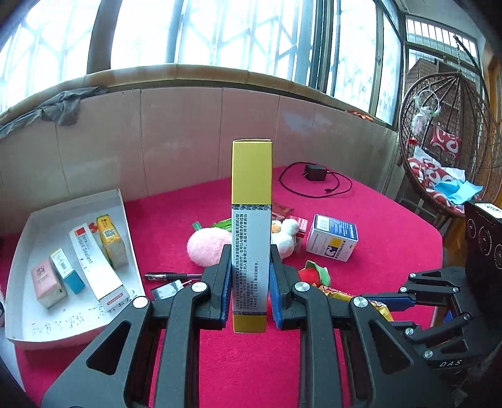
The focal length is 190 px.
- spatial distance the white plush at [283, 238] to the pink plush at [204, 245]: 11 cm
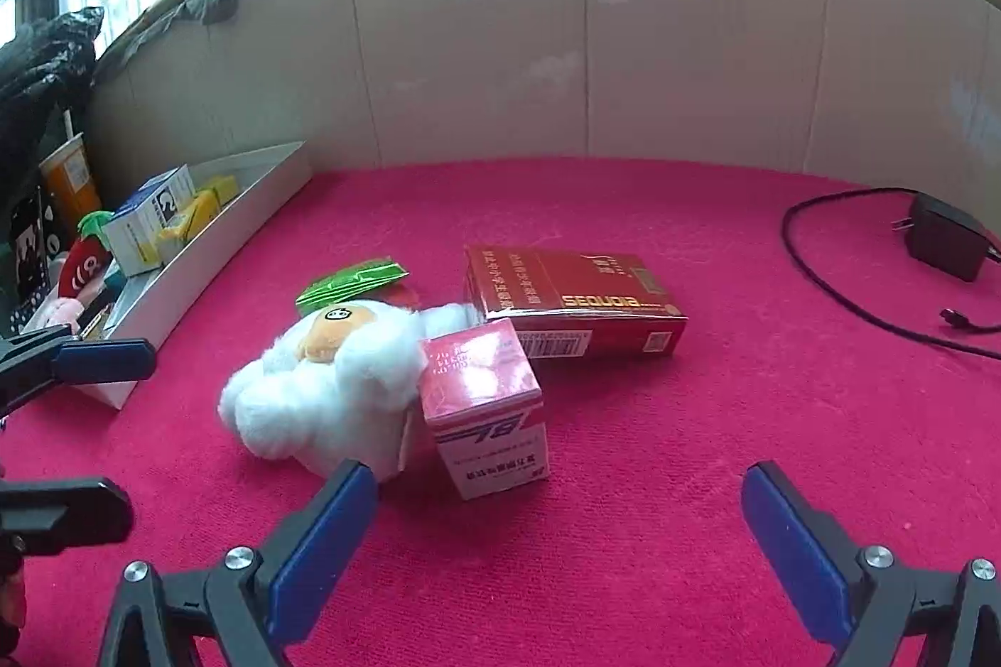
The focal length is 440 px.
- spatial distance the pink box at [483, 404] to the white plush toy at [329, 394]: 5 cm
